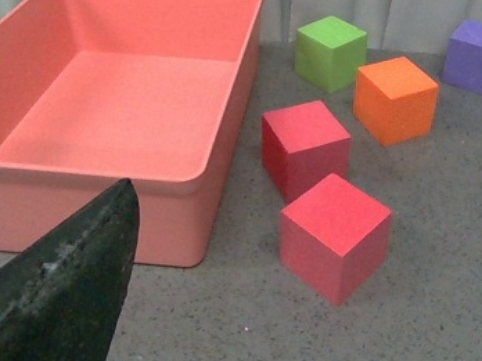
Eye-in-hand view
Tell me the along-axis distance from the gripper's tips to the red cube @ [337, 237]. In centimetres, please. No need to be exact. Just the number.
21
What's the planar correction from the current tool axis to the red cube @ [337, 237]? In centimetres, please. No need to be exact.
right: 1, down: 21
